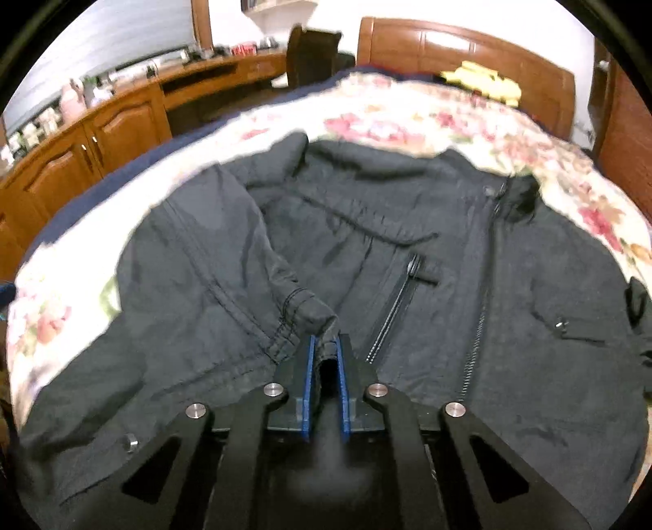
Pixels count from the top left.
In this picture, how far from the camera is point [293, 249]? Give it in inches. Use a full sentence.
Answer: Point [293, 249] has a depth from the camera of 9.1 in.
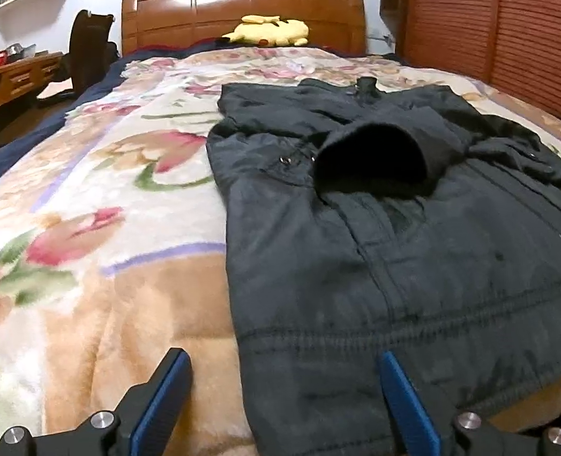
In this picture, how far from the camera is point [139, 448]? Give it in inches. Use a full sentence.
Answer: Point [139, 448] has a depth from the camera of 2.3 in.
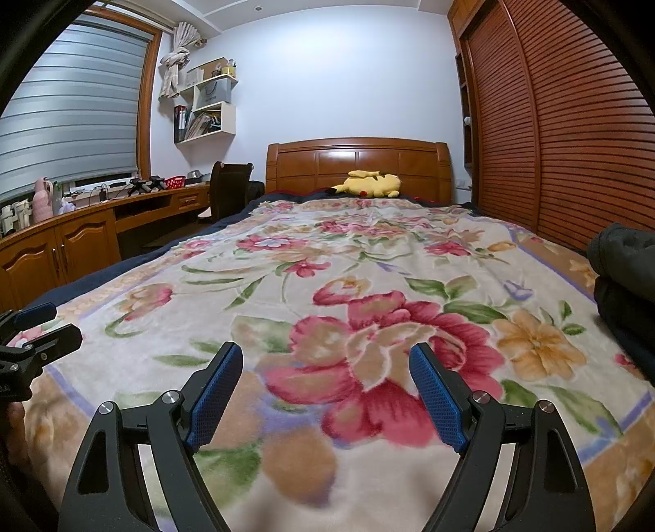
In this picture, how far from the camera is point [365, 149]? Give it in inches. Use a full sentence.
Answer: Point [365, 149] has a depth from the camera of 68.4 in.
